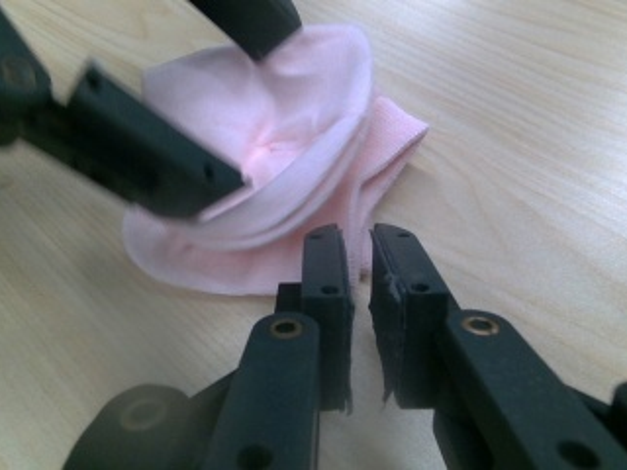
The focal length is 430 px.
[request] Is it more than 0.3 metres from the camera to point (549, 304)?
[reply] no
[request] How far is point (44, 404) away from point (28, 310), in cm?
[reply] ~2.9 centimetres
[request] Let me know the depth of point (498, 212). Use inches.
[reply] ~5.5 inches
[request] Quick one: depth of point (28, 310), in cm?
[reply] ~12.2 centimetres
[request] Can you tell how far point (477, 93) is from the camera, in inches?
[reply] ~7.0 inches
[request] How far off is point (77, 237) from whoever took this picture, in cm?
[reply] ~13.6 centimetres
